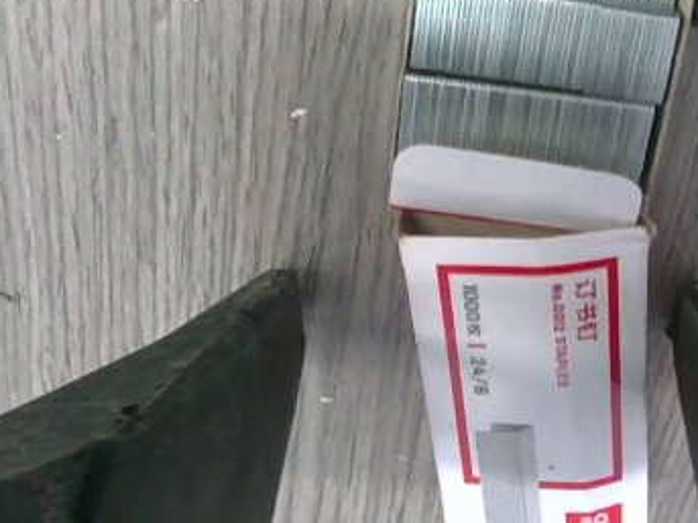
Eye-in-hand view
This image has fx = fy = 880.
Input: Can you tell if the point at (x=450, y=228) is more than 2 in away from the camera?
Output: Yes
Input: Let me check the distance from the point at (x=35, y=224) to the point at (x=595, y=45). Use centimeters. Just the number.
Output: 9.9
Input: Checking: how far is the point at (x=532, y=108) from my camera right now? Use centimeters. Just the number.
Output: 11.7
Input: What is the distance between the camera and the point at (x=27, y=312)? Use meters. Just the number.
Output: 0.169
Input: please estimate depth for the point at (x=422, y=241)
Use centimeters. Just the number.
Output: 12.4
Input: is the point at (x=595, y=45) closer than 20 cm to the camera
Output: Yes
